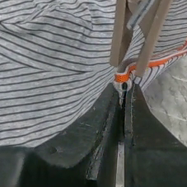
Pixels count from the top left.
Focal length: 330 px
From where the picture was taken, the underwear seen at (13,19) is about 29 cm away.
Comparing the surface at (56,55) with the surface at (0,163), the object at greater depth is the surface at (56,55).
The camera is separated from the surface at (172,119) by 28 cm.
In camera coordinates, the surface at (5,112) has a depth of 27 cm.
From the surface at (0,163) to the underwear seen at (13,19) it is 27 cm.
